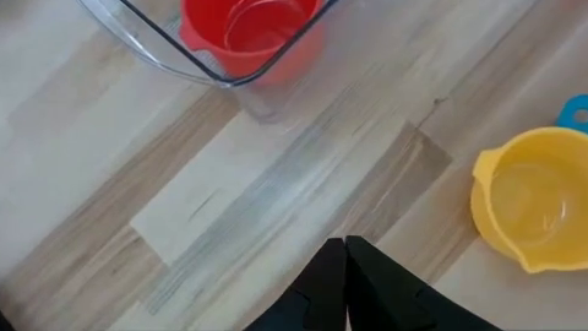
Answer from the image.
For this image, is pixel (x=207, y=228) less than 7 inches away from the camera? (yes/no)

No

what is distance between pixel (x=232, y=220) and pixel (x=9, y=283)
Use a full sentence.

The vector from pixel (x=232, y=220) to pixel (x=9, y=283) has a length of 6.5 inches.

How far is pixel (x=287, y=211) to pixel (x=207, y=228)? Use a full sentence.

The distance from pixel (x=287, y=211) to pixel (x=207, y=228) is 2.2 inches.

